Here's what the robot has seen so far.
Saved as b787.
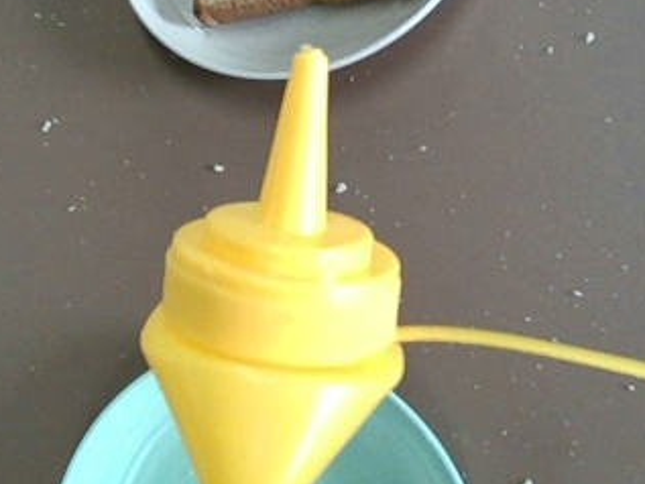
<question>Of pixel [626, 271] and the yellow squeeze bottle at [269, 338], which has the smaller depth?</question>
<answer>the yellow squeeze bottle at [269, 338]</answer>
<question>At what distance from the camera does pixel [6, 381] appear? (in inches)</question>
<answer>16.1 in</answer>
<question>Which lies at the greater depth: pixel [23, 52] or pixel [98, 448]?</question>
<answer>pixel [23, 52]</answer>
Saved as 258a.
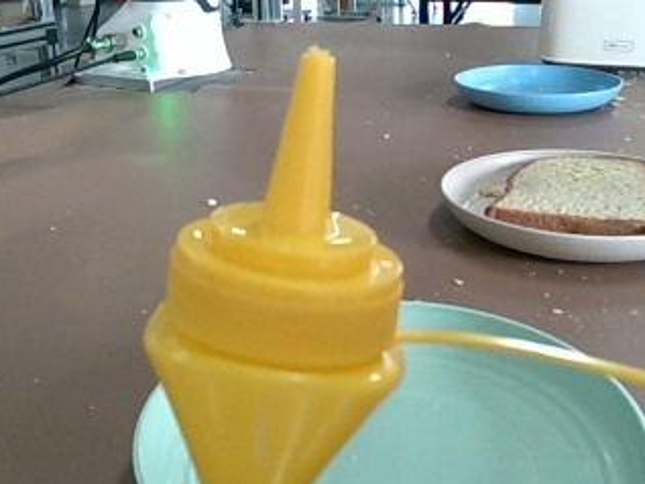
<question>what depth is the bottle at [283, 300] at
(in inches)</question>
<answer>4.7 in</answer>
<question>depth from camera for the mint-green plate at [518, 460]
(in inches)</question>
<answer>12.7 in</answer>
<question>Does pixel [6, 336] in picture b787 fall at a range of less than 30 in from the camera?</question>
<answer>yes</answer>
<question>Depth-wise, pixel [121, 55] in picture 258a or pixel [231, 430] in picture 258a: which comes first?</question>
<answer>pixel [231, 430] in picture 258a</answer>
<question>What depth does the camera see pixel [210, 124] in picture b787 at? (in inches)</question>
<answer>15.5 in</answer>
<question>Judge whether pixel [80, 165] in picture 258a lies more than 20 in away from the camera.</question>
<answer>yes</answer>
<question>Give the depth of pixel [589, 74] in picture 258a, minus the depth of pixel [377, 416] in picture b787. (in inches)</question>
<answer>25.8 in</answer>
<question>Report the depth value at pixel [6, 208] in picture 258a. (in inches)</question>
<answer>24.7 in</answer>
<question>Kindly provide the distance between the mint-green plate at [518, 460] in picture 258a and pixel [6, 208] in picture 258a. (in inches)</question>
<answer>18.4 in</answer>
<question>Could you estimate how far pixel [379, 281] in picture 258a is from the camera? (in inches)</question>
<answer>5.0 in</answer>
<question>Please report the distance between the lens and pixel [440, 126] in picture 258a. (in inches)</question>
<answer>33.4 in</answer>
